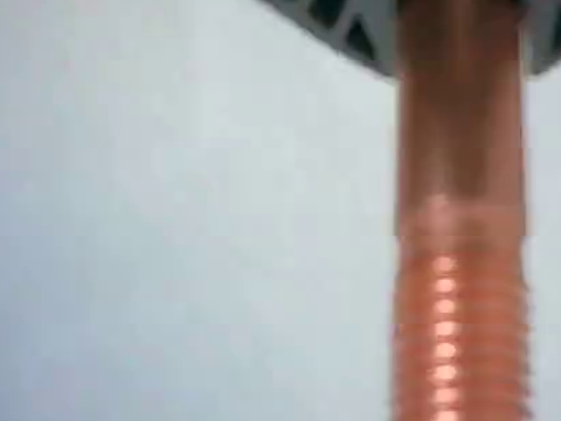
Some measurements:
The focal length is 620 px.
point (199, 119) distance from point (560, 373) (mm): 161
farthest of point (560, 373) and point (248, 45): point (560, 373)
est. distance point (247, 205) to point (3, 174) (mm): 83
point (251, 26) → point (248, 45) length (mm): 6
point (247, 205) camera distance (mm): 212
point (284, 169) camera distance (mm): 206
